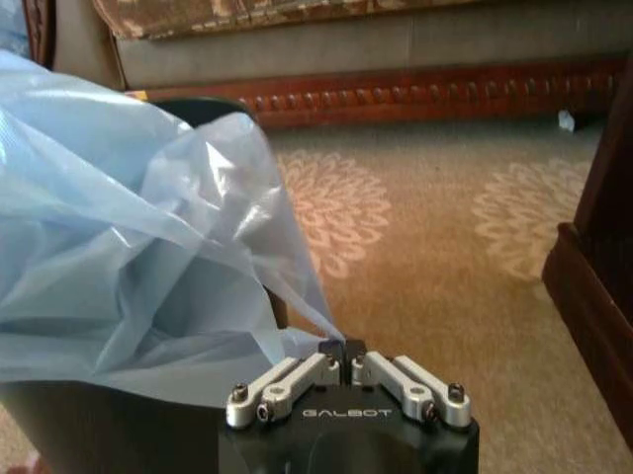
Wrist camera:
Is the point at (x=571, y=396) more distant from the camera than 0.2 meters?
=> Yes.
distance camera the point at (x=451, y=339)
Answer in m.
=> Approx. 0.428 meters.
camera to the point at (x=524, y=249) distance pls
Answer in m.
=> Approx. 0.524 meters.
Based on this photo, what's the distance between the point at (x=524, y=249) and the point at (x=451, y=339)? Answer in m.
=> Approx. 0.207 meters.
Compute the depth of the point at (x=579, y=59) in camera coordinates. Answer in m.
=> Approx. 0.657 meters.
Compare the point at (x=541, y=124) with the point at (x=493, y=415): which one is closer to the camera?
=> The point at (x=493, y=415).
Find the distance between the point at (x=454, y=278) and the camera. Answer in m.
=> Approx. 0.498 meters.
